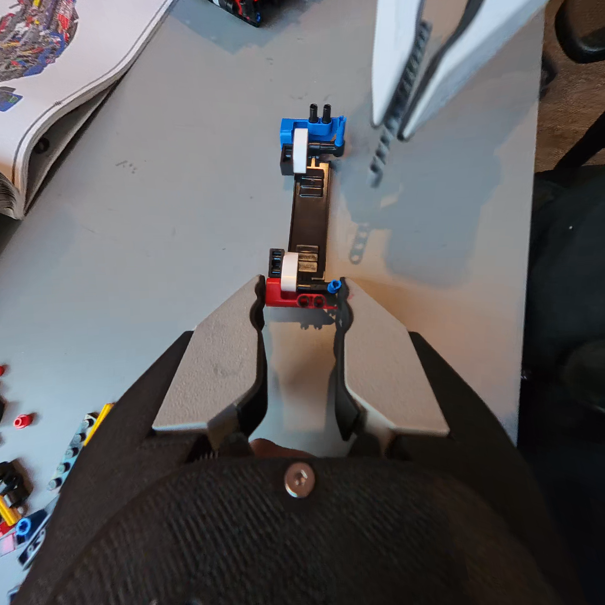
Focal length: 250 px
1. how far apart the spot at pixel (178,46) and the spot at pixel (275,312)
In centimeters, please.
Approximately 24.8cm.
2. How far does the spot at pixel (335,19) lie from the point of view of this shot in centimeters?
Close to 21.0cm.
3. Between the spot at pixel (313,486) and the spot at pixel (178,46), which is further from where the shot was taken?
The spot at pixel (178,46) is farther.
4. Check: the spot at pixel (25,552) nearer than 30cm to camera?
yes
